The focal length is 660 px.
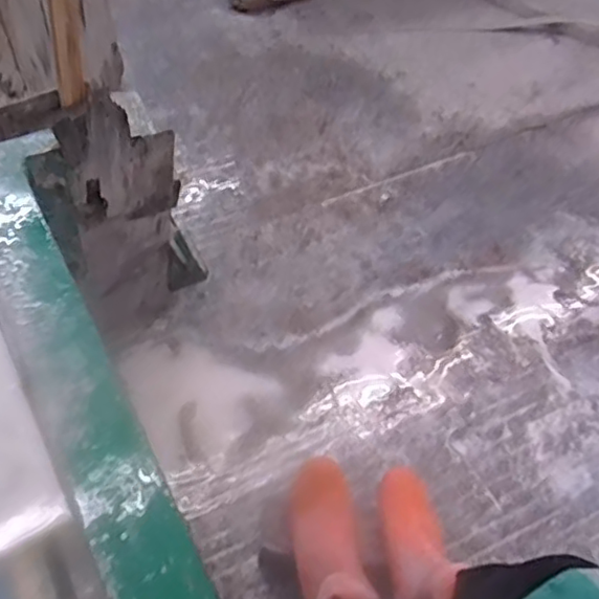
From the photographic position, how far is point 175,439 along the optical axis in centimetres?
121.1

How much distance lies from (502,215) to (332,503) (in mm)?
891

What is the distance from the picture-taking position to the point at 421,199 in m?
1.589

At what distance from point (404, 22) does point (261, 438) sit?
4.481 feet

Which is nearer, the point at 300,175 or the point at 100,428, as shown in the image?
the point at 100,428

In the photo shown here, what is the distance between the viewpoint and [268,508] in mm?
1148

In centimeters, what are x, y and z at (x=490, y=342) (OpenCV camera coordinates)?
(38.2, 8.5, 138.9)

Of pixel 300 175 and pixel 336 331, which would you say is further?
pixel 300 175

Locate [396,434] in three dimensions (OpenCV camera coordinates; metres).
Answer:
(0.169, 0.239, 1.222)

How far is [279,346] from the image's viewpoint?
1325 millimetres

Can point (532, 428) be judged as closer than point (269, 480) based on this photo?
No

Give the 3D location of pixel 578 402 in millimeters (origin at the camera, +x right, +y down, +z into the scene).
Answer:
(531, 195, 1346)

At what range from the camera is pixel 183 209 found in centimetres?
144.5

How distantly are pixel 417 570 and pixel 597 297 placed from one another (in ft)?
2.535

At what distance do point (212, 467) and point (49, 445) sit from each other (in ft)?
2.566

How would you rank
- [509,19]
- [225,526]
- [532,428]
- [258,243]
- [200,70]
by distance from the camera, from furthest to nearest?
[509,19], [200,70], [258,243], [532,428], [225,526]

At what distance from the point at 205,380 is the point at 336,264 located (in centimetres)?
40.1

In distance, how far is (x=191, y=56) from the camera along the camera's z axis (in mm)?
1755

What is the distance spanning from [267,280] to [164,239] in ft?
1.078

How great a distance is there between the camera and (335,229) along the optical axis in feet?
4.894

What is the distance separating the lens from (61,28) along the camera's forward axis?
0.710 m

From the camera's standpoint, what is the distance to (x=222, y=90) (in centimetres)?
169.8

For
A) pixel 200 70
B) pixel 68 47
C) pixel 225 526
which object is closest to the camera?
pixel 68 47
